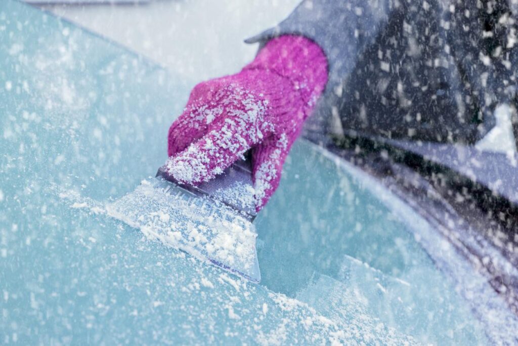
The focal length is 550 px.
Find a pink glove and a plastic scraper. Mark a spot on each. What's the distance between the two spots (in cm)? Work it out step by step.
Pink glove: pixel (249, 115), depth ~ 47.5 cm
Plastic scraper: pixel (199, 217), depth ~ 40.4 cm
Offset across the image ~ 8.8 cm
Depth offset = 47.5 - 40.4 = 7.1 cm
Total distance = sqrt(offset across the image**2 + depth offset**2) = sqrt(8.8**2 + 7.1**2) = 11.3 cm
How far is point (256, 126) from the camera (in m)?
0.48
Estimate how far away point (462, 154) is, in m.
0.65
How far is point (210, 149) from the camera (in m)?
0.44
